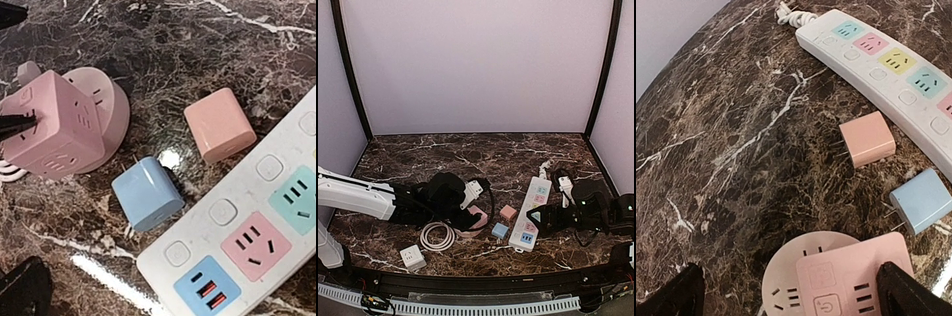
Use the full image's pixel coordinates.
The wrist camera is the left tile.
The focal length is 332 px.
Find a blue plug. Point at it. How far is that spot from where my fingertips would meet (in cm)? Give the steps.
Where the fingertips would meet: at (191, 282), depth ≈ 9.4 cm
Blue plug: at (147, 192), depth ≈ 23.8 cm
Forward = object depth - fingertip depth = 23.8 - 9.4 = 14.4 cm
Right of the fingertips ≈ -3.2 cm
Down from the fingertips ≈ 0.6 cm
Distance = sqrt(forward^2 + right^2 + down^2) = sqrt(14.4^2 + (-3.2)^2 + 0.6^2) = 14.8 cm
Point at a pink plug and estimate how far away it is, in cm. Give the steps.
Location: (219, 124)
Opposite edges: (205, 97), (233, 153)
Apparent size = sqrt((233 - 205)^2 + (153 - 97)^2) = 63 px
True size ≈ 4.8 cm
Distance = focal length * true size / apparent size = 332 * 4.8 / 63 = 25.3 cm
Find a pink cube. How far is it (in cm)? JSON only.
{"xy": [54, 123], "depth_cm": 21.7}
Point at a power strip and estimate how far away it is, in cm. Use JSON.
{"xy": [315, 161], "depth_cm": 20.2}
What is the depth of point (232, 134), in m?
0.234
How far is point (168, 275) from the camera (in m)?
0.203
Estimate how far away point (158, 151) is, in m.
0.280
